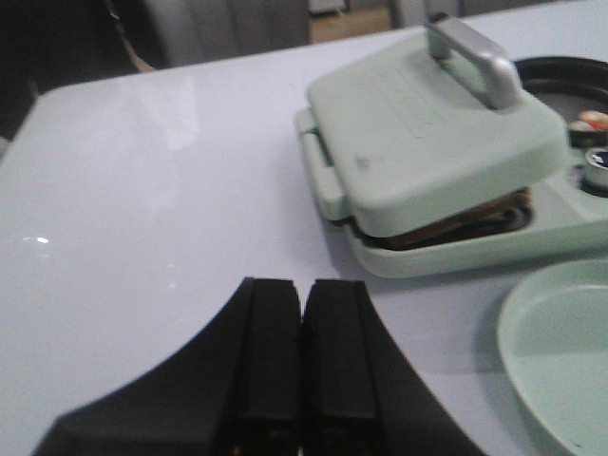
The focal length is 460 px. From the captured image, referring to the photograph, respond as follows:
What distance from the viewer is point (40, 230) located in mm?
534

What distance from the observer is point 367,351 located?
8.7cm

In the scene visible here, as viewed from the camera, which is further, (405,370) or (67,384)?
(67,384)

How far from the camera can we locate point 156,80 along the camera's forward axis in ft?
2.769

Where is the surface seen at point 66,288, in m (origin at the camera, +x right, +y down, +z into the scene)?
(-0.231, 0.079, 0.455)

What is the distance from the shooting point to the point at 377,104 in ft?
1.401

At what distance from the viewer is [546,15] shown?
0.866 metres

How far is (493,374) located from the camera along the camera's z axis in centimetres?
33.6

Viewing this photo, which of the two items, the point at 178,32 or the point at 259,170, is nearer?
the point at 259,170

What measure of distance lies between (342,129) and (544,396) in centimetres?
25.6

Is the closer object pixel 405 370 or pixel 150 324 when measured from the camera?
pixel 405 370

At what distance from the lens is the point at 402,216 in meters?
0.335

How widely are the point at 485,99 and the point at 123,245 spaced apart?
380 mm

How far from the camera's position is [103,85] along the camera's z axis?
0.854 m

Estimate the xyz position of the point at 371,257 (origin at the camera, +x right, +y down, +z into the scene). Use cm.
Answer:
(5.2, 4.0, 36.1)

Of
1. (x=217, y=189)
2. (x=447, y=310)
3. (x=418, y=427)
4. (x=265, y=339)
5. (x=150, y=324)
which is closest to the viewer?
(x=418, y=427)

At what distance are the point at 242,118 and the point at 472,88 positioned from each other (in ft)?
1.274

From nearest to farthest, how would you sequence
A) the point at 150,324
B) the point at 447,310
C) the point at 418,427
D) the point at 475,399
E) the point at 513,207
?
the point at 418,427 < the point at 475,399 < the point at 513,207 < the point at 447,310 < the point at 150,324

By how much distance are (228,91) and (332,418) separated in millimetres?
746

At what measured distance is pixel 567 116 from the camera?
49.4 centimetres

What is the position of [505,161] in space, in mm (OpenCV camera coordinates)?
(140, -31, 326)

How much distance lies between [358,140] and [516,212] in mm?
141

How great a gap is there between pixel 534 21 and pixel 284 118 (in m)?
0.519
